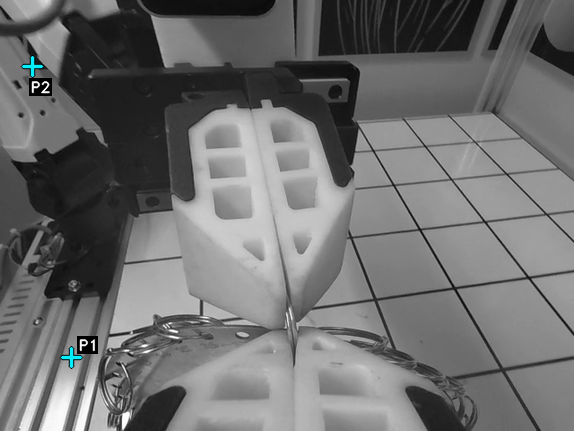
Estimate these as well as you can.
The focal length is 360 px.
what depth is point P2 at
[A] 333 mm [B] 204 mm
[A] 333 mm
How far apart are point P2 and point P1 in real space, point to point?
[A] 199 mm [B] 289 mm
[B] 289 mm
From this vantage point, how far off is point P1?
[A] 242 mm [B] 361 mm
[B] 361 mm
